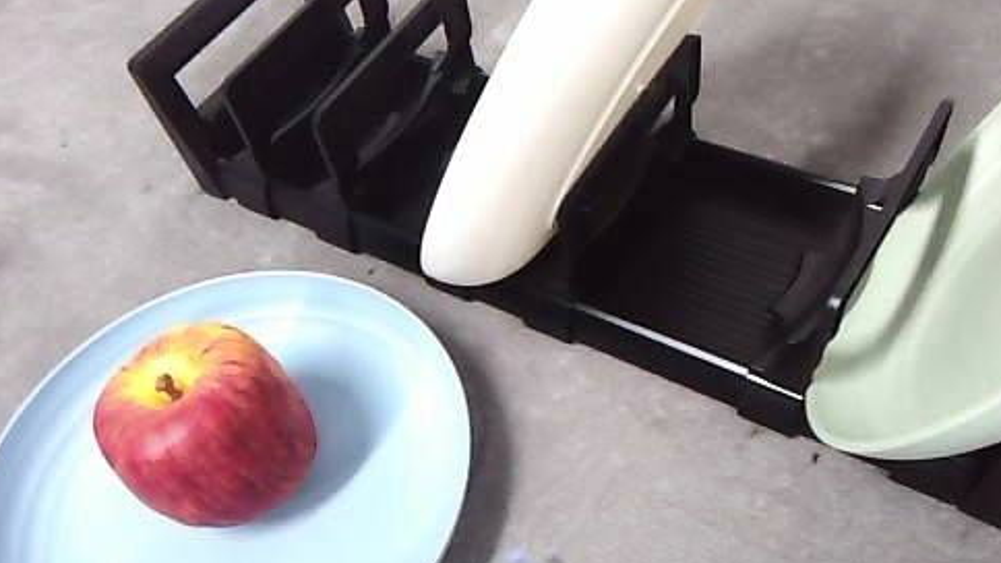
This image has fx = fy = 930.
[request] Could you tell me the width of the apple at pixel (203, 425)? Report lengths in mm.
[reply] 73mm
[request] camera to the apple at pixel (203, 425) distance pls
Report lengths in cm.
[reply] 31.5cm
